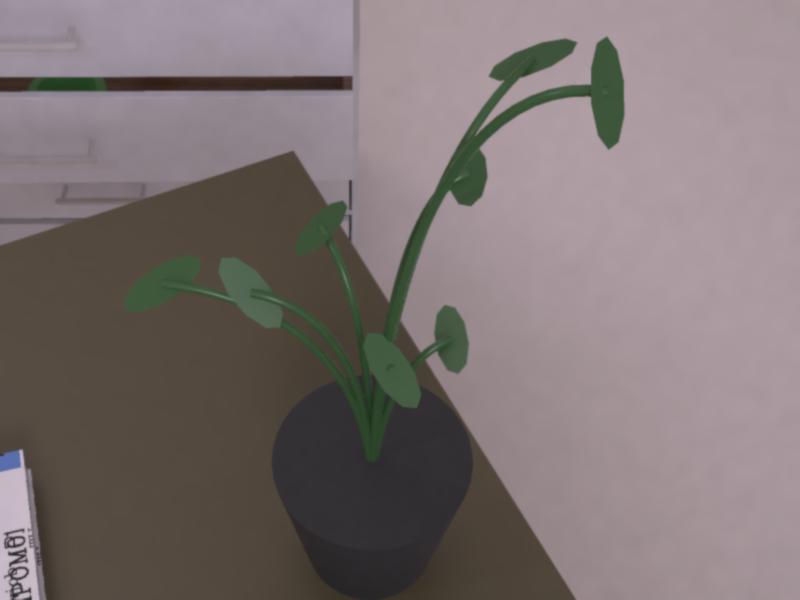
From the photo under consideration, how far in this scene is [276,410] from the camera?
0.711m

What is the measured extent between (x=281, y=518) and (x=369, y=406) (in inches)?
5.64

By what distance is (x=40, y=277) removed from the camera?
2.521 ft

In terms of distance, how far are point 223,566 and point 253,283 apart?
0.710 ft

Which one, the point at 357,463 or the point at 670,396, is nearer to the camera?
the point at 357,463

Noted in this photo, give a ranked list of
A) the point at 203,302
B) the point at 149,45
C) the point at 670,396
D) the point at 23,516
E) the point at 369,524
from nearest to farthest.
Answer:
the point at 369,524, the point at 23,516, the point at 203,302, the point at 149,45, the point at 670,396

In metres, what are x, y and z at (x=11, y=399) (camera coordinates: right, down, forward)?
(-0.235, 0.060, 0.709)

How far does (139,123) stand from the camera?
138.1 cm

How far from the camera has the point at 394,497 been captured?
0.575 meters

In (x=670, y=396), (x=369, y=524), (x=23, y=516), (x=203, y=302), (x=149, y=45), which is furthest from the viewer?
(x=670, y=396)

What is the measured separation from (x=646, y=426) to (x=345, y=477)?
4.286ft

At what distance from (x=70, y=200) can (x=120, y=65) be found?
0.458m

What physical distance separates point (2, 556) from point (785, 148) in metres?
1.894

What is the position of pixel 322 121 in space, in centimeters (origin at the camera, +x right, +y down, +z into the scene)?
(-9.2, -21.2, 139.2)

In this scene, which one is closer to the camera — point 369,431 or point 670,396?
point 369,431

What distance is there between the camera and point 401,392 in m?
0.502

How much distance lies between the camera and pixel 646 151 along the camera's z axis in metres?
2.194

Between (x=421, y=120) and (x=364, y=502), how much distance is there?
5.608ft

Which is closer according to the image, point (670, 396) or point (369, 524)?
point (369, 524)

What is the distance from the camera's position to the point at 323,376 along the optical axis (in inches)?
28.66

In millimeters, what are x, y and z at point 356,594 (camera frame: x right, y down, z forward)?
(-23, 159, 631)

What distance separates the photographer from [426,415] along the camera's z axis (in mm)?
605

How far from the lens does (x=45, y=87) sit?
150.6 centimetres
